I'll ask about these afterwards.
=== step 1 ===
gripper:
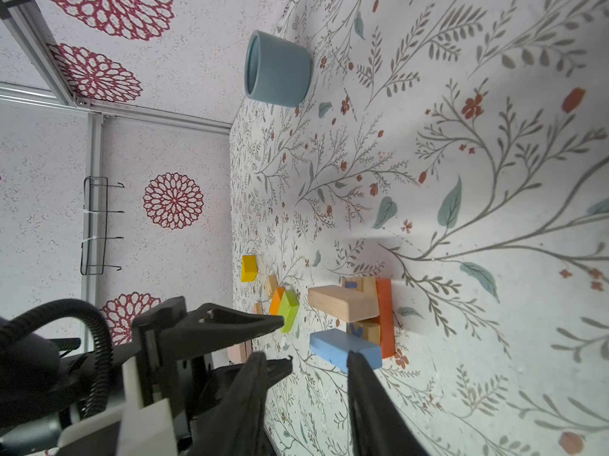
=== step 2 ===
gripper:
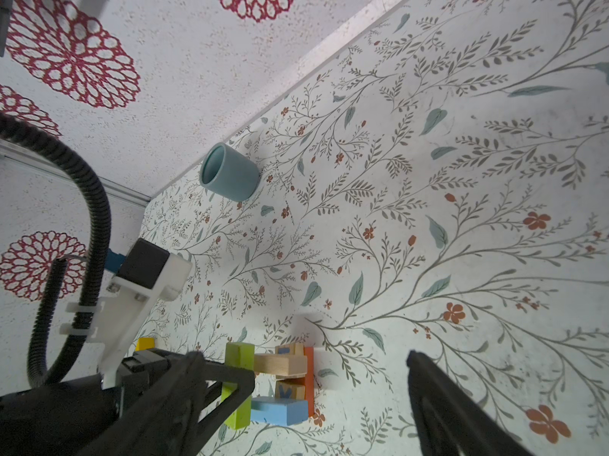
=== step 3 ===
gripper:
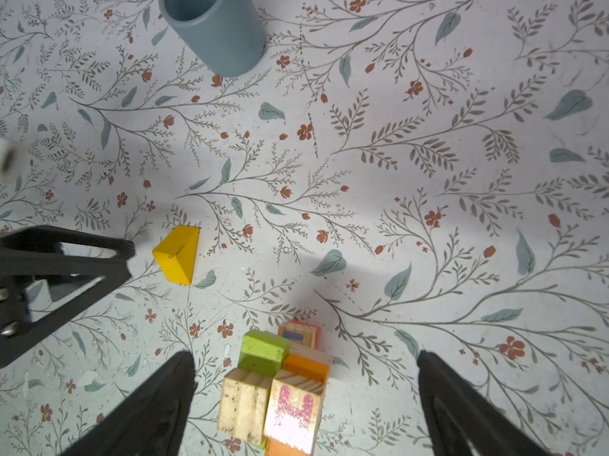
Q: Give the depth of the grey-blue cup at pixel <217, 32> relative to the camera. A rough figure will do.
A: 224 millimetres
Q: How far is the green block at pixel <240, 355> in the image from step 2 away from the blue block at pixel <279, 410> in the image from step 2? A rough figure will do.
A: 54 millimetres
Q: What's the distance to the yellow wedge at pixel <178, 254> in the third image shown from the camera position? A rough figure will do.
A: 253 millimetres
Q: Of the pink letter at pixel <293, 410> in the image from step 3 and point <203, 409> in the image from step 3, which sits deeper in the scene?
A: point <203, 409> in the image from step 3
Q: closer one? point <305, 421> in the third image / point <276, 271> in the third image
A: point <305, 421> in the third image
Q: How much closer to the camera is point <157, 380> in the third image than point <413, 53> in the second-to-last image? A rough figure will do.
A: 236 millimetres
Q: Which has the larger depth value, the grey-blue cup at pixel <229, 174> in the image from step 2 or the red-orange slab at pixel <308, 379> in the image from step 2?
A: the grey-blue cup
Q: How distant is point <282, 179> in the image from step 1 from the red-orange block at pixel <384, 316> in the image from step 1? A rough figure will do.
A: 286 millimetres
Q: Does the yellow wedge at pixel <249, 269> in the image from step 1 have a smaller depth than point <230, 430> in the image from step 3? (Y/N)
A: N
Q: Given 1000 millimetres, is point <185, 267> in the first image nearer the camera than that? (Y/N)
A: Y
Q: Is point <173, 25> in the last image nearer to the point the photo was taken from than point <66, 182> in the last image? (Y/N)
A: Y
